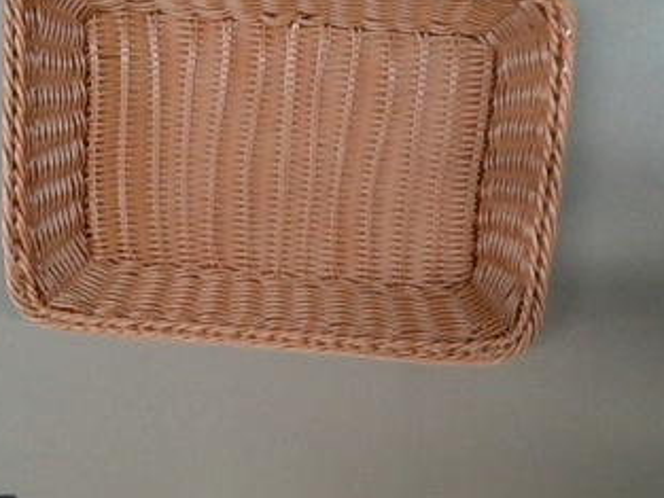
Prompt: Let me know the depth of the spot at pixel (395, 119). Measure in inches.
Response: 22.1

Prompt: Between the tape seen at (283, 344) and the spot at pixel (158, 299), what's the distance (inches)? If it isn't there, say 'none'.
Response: none

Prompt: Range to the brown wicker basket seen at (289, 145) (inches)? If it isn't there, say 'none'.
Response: 22.3

